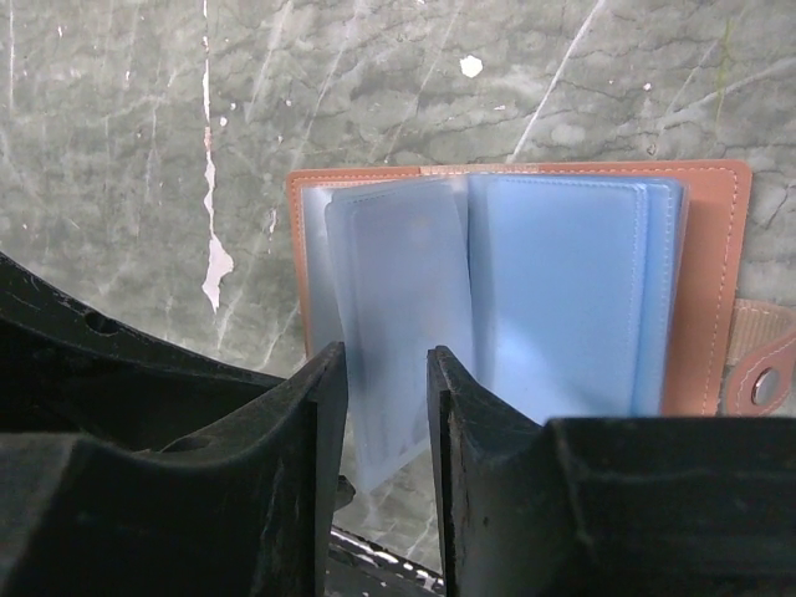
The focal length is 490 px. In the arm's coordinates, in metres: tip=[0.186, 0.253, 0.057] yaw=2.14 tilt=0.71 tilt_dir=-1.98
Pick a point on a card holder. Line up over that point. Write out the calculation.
Card holder: pixel (560, 286)
Where the gripper would land: (397, 350)
Error right in the image ≈ 0.043 m
Error up in the image ≈ 0.020 m
Image right, in the arm's axes = (cos(yaw), sin(yaw)) = (cos(2.14), sin(2.14)) = (-0.539, 0.842)
Image up, in the arm's axes = (-sin(yaw), cos(yaw)) = (-0.842, -0.539)
Move = error right × image right + error up × image up = 0.043 × (-0.539, 0.842) + 0.020 × (-0.842, -0.539) = (-0.040, 0.025) m
Goal = tip + move = (0.186, 0.253) + (-0.040, 0.025) = (0.146, 0.278) m
Distance to move = √((-0.040)² + 0.025²) = 0.047 m
Already lined up (within 0.02 m)? 0.047 ≥ 0.02, so no
